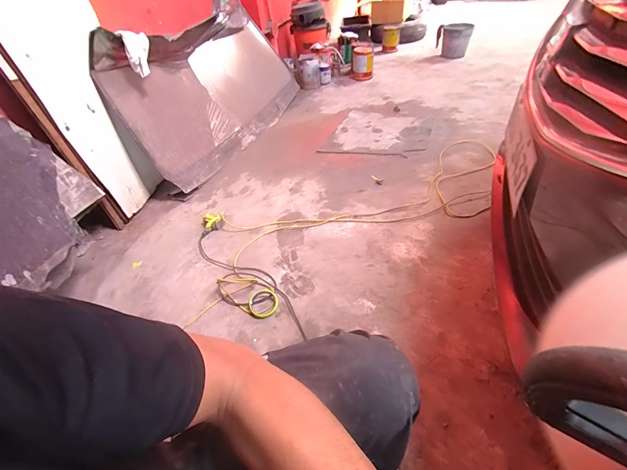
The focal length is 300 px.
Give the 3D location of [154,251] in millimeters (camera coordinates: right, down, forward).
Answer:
(-658, 68, 1232)

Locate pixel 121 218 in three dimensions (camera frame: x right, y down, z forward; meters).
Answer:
(-0.855, -0.071, 1.328)

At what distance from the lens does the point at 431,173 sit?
4.710 feet

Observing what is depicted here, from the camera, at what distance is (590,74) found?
49.3 centimetres

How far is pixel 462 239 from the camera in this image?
111.6 cm

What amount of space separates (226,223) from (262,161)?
55.3 cm

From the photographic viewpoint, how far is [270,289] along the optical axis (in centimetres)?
100.4

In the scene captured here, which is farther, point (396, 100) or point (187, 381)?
point (396, 100)

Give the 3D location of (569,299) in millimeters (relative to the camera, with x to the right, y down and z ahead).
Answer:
(235, 59, 274)

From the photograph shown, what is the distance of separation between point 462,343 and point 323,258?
511 millimetres

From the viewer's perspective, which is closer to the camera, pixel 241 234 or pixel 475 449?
pixel 475 449

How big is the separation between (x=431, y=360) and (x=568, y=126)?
23.81 inches

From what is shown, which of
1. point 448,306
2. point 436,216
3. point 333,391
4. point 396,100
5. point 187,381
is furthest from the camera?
point 396,100

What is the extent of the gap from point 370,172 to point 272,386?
1352mm

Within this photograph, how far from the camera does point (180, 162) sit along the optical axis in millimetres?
1466

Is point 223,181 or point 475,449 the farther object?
point 223,181

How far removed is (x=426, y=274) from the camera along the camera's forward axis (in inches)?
39.73

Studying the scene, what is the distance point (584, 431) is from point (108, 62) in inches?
67.54

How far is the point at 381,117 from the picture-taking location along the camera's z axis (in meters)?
1.988

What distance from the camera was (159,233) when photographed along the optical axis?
131.1 centimetres

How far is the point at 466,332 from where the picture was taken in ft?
2.771

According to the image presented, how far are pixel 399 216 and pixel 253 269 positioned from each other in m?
0.624

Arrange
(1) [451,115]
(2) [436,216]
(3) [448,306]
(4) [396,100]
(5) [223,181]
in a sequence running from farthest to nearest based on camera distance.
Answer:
(4) [396,100] → (1) [451,115] → (5) [223,181] → (2) [436,216] → (3) [448,306]
